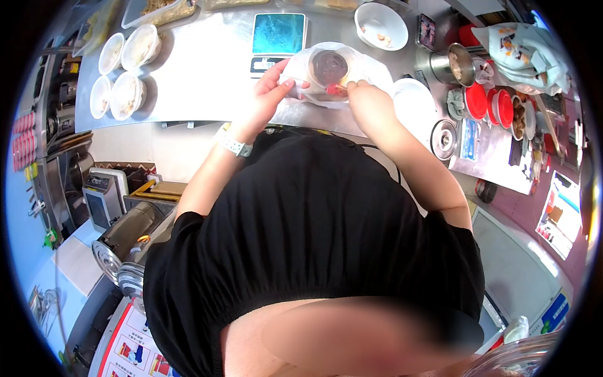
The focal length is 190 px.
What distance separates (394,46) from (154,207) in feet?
4.78

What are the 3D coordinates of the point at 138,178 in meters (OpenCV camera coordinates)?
(-1.559, -0.112, 1.382)

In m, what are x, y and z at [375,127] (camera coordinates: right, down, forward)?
(0.122, -0.101, 0.284)

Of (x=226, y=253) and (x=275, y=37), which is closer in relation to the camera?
(x=226, y=253)

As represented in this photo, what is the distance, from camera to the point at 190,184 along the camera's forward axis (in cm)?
32.7

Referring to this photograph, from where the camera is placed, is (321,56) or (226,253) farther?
(321,56)

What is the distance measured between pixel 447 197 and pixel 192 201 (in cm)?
45.5

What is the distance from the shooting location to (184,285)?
0.14 meters

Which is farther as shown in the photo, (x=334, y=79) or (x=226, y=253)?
(x=334, y=79)

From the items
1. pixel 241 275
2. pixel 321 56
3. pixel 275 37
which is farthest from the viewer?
pixel 275 37

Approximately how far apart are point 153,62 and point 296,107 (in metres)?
0.54

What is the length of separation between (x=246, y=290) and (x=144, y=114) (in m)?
0.69

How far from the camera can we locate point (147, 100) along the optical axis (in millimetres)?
456

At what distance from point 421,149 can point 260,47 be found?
18.04 inches

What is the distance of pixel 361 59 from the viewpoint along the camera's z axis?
13.21 inches

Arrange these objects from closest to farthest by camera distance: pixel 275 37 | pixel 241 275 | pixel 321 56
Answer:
pixel 241 275, pixel 321 56, pixel 275 37

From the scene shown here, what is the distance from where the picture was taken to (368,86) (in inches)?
11.55

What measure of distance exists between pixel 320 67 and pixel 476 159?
72.3cm

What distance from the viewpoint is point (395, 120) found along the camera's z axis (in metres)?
0.28

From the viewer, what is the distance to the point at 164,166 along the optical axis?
4.122 feet

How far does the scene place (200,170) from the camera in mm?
320

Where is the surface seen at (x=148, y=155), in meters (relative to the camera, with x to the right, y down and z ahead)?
(-1.259, -0.286, 1.220)

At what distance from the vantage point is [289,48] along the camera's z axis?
16.03 inches
